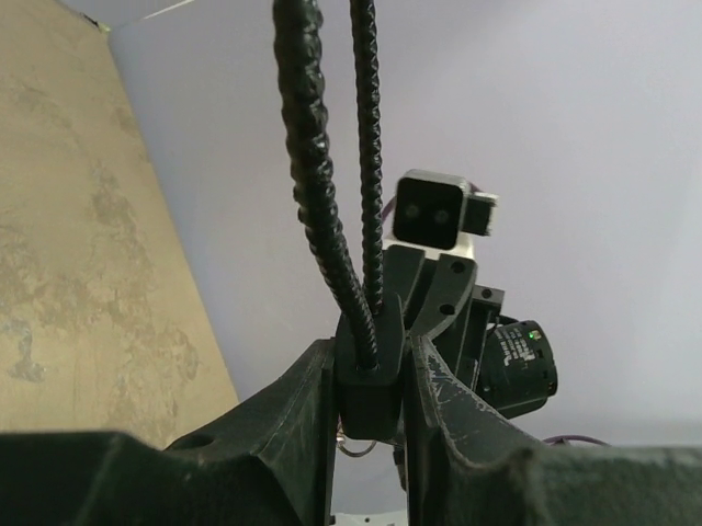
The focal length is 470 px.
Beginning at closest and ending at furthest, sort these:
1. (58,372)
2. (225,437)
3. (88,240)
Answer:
(225,437) < (58,372) < (88,240)

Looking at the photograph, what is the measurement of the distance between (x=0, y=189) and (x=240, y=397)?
1.541 ft

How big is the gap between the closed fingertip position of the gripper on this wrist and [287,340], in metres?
0.67

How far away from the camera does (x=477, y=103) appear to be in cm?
73.1

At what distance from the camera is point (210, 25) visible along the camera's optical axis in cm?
79.0

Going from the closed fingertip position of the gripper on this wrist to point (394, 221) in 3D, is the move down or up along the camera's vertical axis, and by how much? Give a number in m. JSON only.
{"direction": "up", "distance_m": 0.051}

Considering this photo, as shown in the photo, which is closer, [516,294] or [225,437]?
[225,437]

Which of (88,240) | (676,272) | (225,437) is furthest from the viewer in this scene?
(676,272)

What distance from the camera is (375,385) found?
0.12 metres

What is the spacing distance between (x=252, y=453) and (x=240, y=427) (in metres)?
0.02

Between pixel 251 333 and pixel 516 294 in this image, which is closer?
pixel 516 294

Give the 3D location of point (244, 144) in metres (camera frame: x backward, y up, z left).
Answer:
(-0.790, 0.194, 0.171)

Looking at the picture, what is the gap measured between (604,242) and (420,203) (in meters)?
0.57

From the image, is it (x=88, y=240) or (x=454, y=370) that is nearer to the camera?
(x=454, y=370)

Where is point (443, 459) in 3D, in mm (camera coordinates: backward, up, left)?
(-59, -25, -12)

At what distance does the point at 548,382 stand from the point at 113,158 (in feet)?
2.05

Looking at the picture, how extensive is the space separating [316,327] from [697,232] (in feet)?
2.07

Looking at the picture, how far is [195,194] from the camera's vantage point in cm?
80.4

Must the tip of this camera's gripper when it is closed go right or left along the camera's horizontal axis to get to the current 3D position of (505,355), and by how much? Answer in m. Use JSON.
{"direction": "right", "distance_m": 0.093}

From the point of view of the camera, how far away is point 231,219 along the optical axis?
2.618ft

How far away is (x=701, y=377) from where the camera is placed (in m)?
0.70

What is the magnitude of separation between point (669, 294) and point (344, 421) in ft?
2.53

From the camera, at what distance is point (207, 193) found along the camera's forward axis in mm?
801

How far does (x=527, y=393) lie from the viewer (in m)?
0.30

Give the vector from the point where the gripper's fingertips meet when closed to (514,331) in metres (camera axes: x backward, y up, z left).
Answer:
(-0.161, -0.020, -0.103)

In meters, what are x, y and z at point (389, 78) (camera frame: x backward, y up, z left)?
(-0.750, 0.294, -0.063)

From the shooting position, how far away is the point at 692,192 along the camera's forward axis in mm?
687
